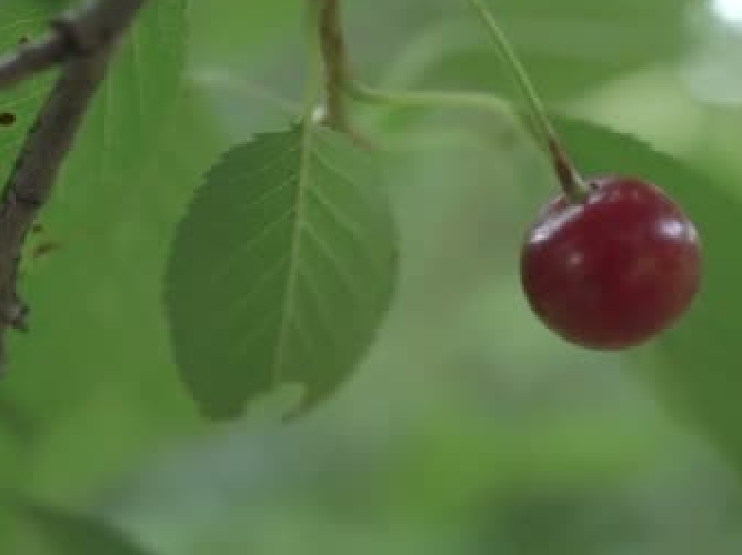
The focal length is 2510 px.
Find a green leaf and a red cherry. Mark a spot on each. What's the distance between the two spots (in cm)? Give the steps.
Green leaf: at (729, 314), depth ≈ 30.6 cm
Red cherry: at (612, 265), depth ≈ 25.5 cm
Offset in the image plane ≈ 1.7 cm
Depth offset = 30.6 - 25.5 = 5.1 cm
Straight-line distance = √(offset in the image plane² + depth offset²) = √(1.7² + 5.1²) = 5.4 cm
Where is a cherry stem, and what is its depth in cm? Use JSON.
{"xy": [505, 58], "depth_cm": 25.6}
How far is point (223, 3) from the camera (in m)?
0.388
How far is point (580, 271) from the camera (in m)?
0.256
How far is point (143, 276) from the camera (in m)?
0.326
